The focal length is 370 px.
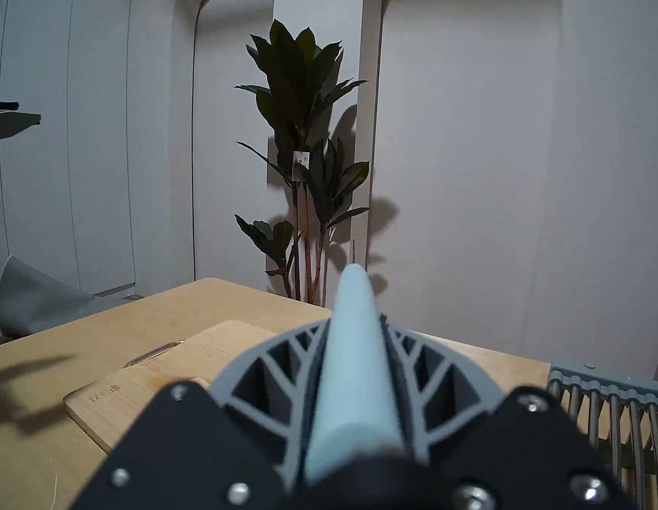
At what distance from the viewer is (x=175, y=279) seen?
2532mm

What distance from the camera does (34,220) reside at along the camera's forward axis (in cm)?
199.6

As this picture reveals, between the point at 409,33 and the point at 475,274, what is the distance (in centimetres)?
114.6

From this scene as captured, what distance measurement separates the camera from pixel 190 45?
85.02 inches

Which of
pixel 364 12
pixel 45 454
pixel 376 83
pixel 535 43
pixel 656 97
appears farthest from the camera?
pixel 376 83

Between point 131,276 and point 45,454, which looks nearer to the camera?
point 45,454

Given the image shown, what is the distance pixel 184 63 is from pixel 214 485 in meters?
2.597

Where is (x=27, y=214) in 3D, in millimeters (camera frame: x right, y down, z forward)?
(-1757, -210, 1954)

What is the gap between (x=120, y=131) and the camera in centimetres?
235.4

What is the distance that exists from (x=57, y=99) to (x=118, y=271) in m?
1.208

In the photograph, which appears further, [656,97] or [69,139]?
[69,139]

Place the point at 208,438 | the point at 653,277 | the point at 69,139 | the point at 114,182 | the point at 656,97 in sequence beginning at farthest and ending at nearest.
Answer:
the point at 114,182 → the point at 69,139 → the point at 653,277 → the point at 656,97 → the point at 208,438

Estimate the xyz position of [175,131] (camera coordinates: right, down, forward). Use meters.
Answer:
(-0.982, -0.764, 2.241)

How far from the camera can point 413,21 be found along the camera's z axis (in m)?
1.506

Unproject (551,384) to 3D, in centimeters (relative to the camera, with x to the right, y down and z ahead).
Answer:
(19.5, 11.7, 30.0)

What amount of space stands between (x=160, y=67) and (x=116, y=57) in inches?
14.81

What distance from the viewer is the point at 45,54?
1.803m

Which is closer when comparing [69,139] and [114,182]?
[69,139]

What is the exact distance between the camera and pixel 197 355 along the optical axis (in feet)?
1.519

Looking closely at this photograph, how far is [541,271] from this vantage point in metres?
1.284

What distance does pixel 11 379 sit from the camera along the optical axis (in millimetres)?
399

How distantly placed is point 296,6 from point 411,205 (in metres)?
1.092

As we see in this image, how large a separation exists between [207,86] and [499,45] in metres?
1.715
